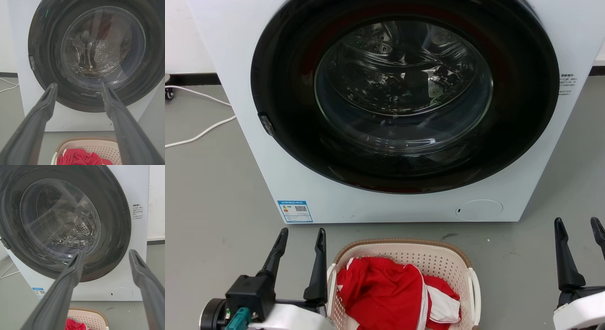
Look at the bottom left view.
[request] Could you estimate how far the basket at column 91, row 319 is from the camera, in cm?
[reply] It's roughly 47.0 cm from the lens.
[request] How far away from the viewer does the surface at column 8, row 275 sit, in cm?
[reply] Its depth is about 120.0 cm.
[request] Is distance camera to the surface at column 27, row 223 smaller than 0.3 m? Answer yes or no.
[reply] no
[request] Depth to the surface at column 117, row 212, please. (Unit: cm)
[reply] 31.4 cm.
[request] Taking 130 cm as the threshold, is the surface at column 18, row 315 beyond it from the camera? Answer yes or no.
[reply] no
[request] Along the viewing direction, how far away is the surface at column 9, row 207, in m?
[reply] I'd say 0.443 m.
